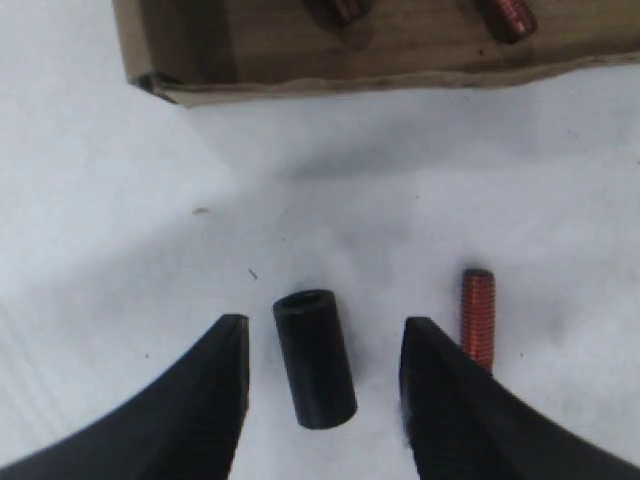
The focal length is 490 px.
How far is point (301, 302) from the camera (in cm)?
14.5
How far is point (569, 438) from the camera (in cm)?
7.0
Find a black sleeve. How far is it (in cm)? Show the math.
Position in the image: (315, 355)
Edges: (301, 291), (330, 428)
Apparent size = sqrt((330 - 301)^2 + (428 - 291)^2) = 140 px
Actual size: about 3.9 cm
Distance from the camera = focal length * actual size / apparent size = 490 * 3.9 / 140 = 13.7 cm
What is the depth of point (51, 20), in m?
0.133
